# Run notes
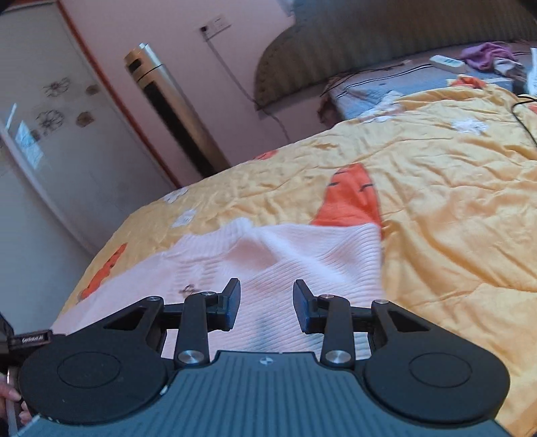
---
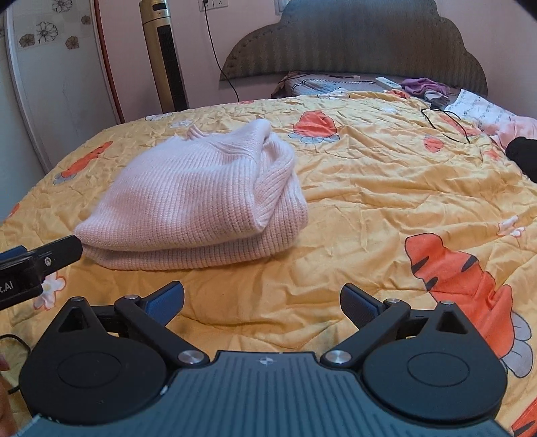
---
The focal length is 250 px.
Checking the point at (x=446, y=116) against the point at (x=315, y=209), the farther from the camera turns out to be the point at (x=446, y=116).
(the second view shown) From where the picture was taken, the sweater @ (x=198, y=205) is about 8.3 inches away.
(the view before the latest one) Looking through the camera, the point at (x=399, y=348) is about 2.2 inches away.
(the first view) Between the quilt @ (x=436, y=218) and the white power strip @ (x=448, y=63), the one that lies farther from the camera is the white power strip.
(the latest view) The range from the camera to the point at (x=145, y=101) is 54.5 inches.
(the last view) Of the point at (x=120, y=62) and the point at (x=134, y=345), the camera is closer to the point at (x=134, y=345).
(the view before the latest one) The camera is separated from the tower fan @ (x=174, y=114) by 33.2 inches.
